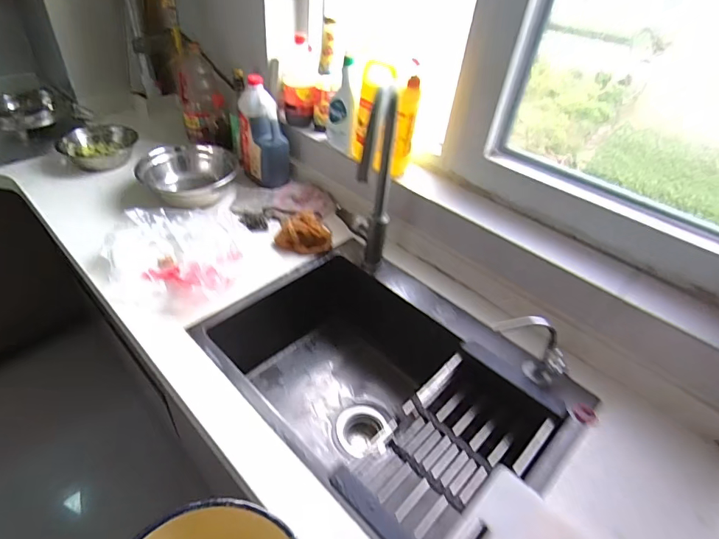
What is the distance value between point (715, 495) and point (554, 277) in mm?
383

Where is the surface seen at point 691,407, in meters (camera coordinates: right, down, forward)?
(0.532, 0.223, 0.738)

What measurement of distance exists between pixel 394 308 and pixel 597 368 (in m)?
0.41

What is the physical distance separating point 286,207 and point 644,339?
30.93 inches

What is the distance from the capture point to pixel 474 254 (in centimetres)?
94.1

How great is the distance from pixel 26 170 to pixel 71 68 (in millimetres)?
405

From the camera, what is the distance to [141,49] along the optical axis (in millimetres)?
1424

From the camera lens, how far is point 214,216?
913 mm

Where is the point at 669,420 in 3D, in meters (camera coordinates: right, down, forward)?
(0.515, 0.252, 0.763)

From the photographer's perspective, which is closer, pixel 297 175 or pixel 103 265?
pixel 103 265

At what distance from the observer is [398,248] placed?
1.03 meters

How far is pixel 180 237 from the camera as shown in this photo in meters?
0.95

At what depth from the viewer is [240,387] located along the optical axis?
0.71 meters

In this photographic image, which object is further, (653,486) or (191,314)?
(191,314)

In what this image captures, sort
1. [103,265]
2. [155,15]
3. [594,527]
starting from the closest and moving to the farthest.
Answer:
1. [594,527]
2. [103,265]
3. [155,15]

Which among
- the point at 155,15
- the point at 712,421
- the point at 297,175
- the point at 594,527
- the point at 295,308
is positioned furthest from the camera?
the point at 155,15

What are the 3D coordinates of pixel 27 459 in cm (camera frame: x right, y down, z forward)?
(-111.5, 63.9, 136.7)

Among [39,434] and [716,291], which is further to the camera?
[39,434]

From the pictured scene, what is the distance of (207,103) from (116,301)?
0.70 m

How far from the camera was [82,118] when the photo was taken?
1.43 meters

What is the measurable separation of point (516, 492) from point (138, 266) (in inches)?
31.49

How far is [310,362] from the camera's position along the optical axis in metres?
1.02

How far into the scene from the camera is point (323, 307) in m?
1.08
